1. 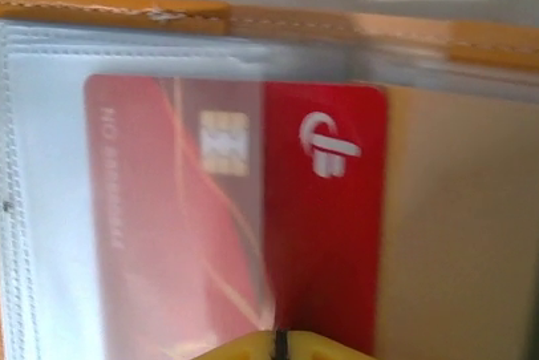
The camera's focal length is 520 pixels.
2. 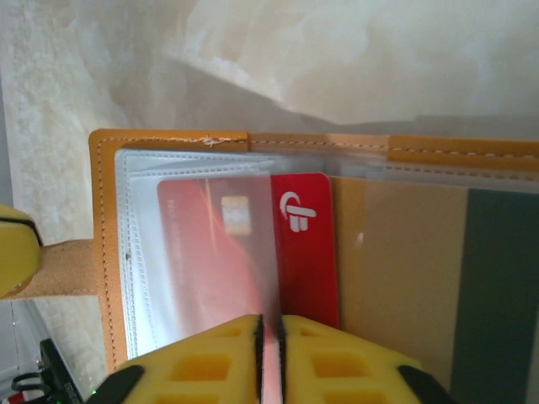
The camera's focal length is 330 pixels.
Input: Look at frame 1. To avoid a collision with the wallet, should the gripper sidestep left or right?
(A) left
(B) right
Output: A
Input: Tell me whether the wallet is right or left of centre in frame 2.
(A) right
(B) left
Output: A
